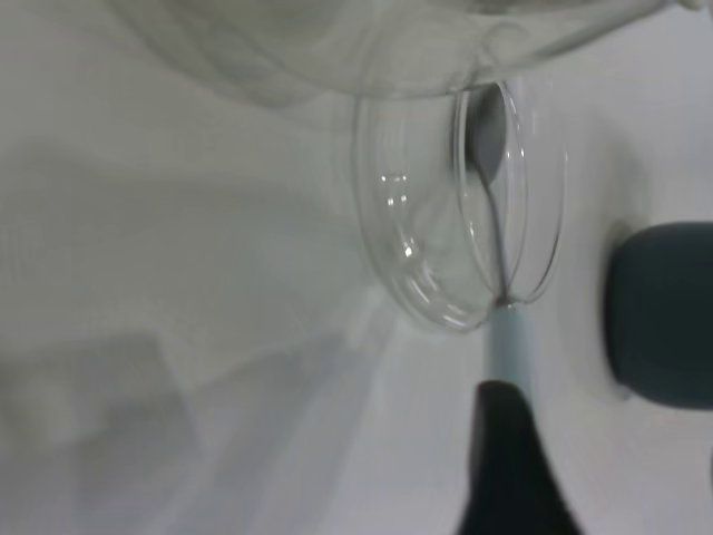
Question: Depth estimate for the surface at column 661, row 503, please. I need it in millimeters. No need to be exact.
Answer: 427mm.

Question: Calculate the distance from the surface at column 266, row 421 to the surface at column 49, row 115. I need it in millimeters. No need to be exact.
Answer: 76mm.

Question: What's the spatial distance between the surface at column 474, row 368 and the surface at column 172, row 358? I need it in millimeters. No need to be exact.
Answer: 120mm.

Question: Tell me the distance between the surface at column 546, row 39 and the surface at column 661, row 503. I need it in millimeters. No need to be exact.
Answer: 299mm.

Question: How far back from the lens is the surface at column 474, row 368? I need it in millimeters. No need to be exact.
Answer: 225mm.

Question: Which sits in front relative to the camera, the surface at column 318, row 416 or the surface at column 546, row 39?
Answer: The surface at column 318, row 416.

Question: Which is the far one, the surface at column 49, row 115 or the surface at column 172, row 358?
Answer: The surface at column 172, row 358.

